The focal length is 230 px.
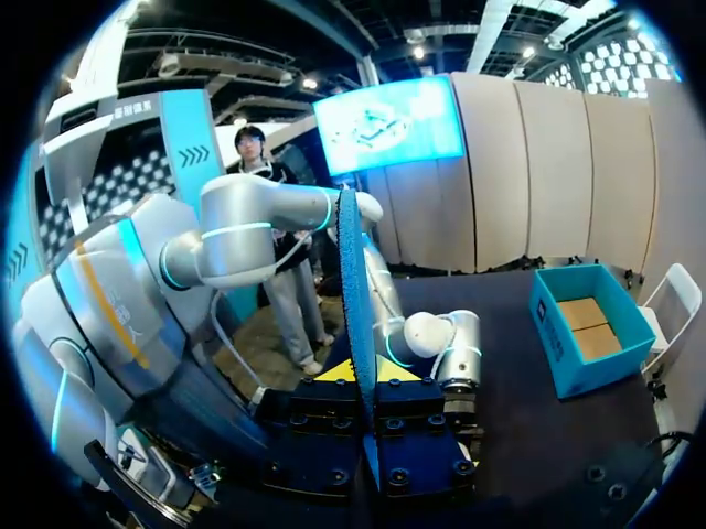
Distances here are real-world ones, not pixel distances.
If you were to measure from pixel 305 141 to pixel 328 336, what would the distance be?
6.376ft

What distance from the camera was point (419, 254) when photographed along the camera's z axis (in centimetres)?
227.4

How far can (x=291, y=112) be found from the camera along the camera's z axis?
13.672ft

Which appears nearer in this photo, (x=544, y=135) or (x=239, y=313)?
(x=544, y=135)

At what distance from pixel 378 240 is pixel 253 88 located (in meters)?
4.703

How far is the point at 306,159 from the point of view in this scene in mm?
2250

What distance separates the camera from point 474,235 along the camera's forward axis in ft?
6.189

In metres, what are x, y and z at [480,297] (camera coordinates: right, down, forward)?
(0.399, 0.093, 0.760)

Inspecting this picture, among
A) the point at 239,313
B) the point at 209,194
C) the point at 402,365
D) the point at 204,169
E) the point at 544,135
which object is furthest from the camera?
the point at 239,313

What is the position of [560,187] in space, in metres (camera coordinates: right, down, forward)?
(1.756, -0.761, 1.476)

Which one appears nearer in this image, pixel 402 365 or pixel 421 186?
pixel 402 365

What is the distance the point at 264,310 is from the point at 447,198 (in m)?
2.251

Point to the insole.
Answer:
(351, 265)

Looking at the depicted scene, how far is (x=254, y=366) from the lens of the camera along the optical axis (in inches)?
66.14

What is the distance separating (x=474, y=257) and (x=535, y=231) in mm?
709

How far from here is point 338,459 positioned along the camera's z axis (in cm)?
5.2

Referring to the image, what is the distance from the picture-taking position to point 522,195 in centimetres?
168.3

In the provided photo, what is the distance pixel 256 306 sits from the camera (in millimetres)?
2546
